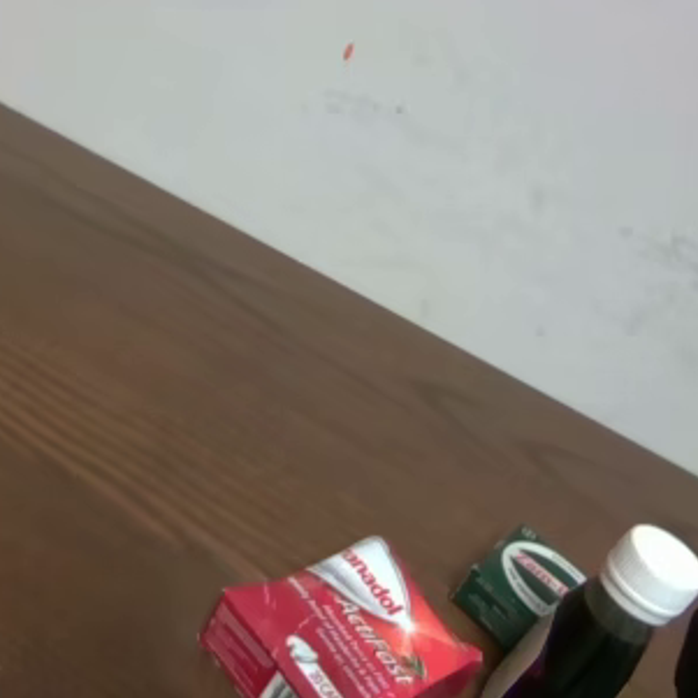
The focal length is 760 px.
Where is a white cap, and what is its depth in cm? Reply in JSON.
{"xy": [652, 571], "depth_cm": 25.7}
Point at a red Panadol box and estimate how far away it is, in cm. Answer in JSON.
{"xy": [332, 645], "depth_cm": 27.1}
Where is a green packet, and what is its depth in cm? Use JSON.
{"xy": [518, 580], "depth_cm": 36.0}
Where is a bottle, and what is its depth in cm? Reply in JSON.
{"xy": [564, 671], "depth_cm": 27.4}
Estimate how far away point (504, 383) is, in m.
0.607
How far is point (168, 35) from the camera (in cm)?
61.6
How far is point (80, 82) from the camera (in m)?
0.662
